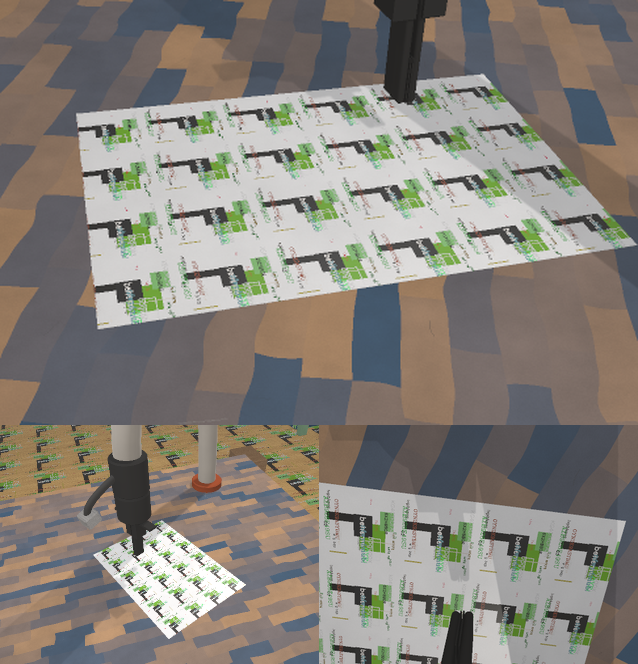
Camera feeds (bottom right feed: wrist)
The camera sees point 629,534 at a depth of 16.6 cm.
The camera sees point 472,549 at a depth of 17.1 cm.
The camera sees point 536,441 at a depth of 15.2 cm.
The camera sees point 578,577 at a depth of 17.5 cm.
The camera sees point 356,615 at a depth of 18.8 cm.
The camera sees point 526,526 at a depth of 16.6 cm.
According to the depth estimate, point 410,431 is 15.2 cm from the camera.
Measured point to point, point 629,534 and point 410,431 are 15.6 cm apart.
